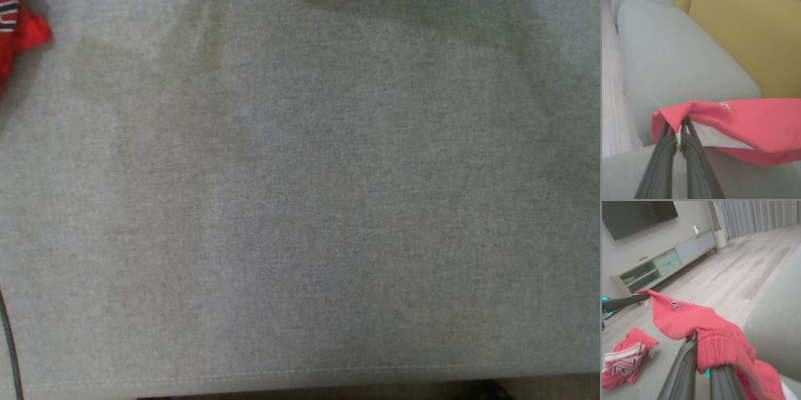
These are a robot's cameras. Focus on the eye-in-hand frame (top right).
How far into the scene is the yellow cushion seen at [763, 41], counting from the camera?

72.5 cm

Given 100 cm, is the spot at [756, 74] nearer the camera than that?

yes

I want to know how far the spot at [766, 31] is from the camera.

71.5 cm

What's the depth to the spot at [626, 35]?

69.5 cm

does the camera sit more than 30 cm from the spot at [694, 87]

yes

